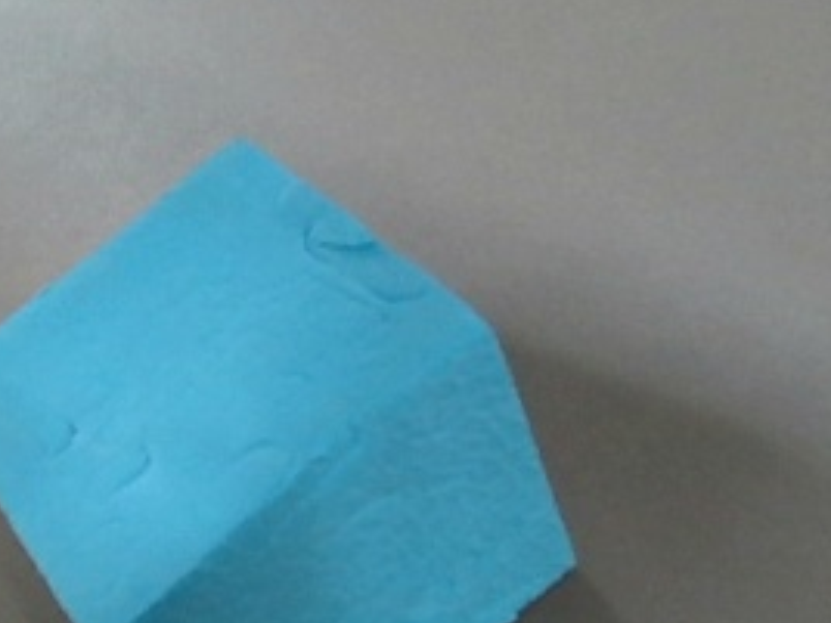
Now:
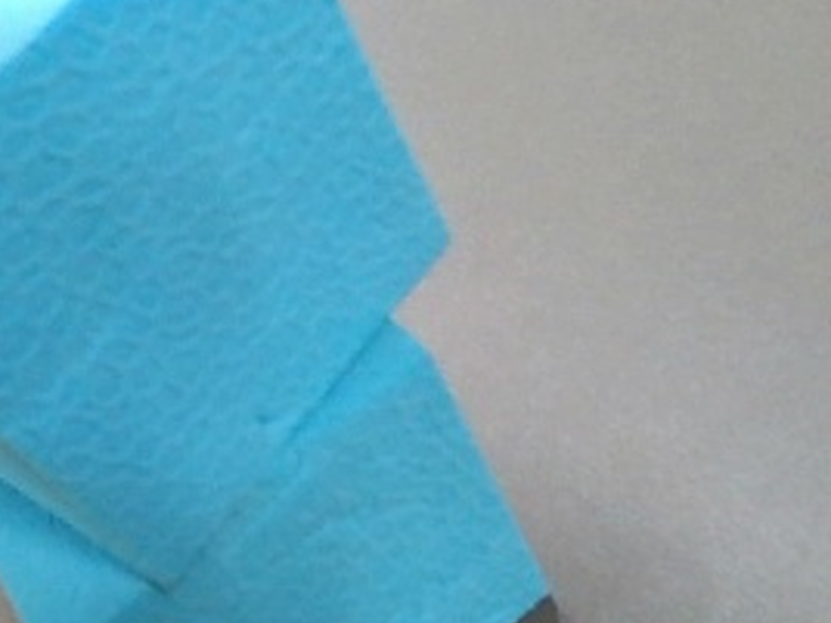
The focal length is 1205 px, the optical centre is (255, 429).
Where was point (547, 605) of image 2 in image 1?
[572, 577]
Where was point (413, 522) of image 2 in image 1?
[457, 497]
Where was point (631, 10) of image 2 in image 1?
out of view
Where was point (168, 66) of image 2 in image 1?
moved
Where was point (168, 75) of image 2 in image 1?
moved
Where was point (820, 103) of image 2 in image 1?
out of view
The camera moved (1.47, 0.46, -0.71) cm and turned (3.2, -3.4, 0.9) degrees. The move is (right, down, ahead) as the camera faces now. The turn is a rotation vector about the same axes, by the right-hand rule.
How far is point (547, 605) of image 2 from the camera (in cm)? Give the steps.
Same point in image 1: (572, 577)
Lens distortion: small
With the camera's turn undone = (572, 577) rotated by (-3.2, 3.4, -0.9) degrees = (656, 643)
Disparity in x = 656 - 547 = 109 px
Pixels from centre = 656 - 255 = 401 px
Depth = (focal length * move right - pixels from centre * move ahead) / disparity = (1205 * 1.47 - 401 * (-0.71)) / 109 = (1771.35 - (-284.71)) / 109 = 2056.06 / 109 = 18.9 cm
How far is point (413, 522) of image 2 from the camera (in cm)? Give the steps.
Same point in image 1: (457, 497)
Lens distortion: small
With the camera's turn undone = (457, 497) rotated by (-3.2, 3.4, -0.9) degrees = (534, 562)
Disparity in x = 534 - 413 = 121 px
Pixels from centre = 534 - 255 = 279 px
Depth = (focal length * move right - pixels from centre * move ahead) / disparity = (1205 * 1.47 - 279 * (-0.71)) / 121 = (1771.35 - (-198.09)) / 121 = 1969.44 / 121 = 16.3 cm
